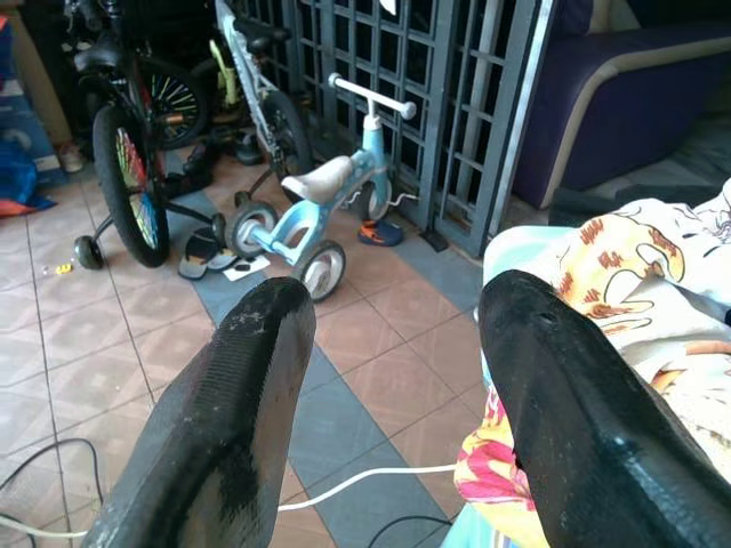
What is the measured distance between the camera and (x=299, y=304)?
0.299ft

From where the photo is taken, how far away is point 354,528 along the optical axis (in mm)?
848

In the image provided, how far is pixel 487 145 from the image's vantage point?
49.79 inches

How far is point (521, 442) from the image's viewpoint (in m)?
0.086

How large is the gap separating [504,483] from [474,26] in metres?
1.134

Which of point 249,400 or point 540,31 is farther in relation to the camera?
point 540,31

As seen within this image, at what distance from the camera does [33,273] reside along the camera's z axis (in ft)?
4.414

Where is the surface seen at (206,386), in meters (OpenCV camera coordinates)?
(-0.023, 0.016, 0.063)

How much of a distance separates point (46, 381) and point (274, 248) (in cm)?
63.1

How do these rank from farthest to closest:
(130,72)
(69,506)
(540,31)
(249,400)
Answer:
1. (130,72)
2. (540,31)
3. (69,506)
4. (249,400)

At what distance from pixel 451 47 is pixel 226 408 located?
4.137 feet

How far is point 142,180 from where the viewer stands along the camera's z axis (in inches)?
50.77

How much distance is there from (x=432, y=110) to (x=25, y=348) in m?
1.222

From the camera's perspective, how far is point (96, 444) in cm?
95.3

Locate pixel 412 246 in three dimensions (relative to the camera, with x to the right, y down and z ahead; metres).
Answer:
(0.124, -0.083, 1.430)

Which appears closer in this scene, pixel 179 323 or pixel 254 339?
pixel 254 339

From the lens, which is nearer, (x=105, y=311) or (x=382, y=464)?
(x=382, y=464)

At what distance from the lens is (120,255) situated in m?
1.403

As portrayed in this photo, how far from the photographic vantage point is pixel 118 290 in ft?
4.229

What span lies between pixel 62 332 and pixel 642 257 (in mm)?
1334

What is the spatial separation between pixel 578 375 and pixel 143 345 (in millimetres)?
1247

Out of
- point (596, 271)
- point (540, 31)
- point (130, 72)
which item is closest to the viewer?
point (596, 271)

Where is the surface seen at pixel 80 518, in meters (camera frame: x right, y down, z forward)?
(-0.548, 0.461, 0.850)
